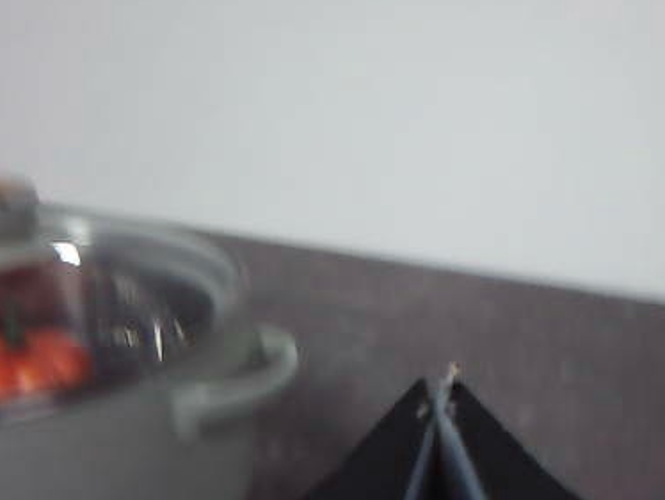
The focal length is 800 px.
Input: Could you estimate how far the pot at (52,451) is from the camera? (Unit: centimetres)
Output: 33.1
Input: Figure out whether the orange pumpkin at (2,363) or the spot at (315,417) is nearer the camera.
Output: orange pumpkin at (2,363)
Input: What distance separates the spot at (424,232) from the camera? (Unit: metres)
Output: 0.855
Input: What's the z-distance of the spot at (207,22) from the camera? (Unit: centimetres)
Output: 86.2
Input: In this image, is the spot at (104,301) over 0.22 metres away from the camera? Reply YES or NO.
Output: YES
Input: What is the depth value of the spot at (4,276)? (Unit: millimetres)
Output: 451
